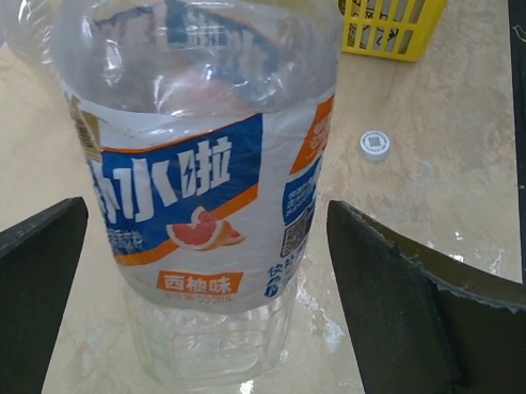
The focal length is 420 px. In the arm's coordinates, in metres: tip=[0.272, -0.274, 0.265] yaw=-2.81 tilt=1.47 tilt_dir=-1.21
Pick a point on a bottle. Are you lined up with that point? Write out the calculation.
Bottle: at (195, 47)
Where the gripper would land if it went straight down: (204, 210)
Error right in the picture: about 0.021 m (measured parallel to the ground, though from here the point appears left of the landing spot)
Error up in the picture: about -0.010 m (measured parallel to the ground, though from here the point appears above the landing spot)
Picture right, in the arm's axes = (cos(yaw), sin(yaw)) = (cos(-2.81), sin(-2.81)) = (-0.946, -0.326)
Picture up, in the arm's axes = (-sin(yaw), cos(yaw)) = (0.326, -0.946)
Move = error right * picture right + error up * picture up = 0.021 * (-0.946, -0.326) + (-0.010) * (0.326, -0.946) = (-0.023, 0.003) m
Goal = tip + move = (0.272, -0.274) + (-0.023, 0.003) = (0.249, -0.271) m
Length of the move = sqrt((-0.023)^2 + 0.003^2) = 0.023 m
Lined up (within 0.02 m)? 0.023 >= 0.02, so no
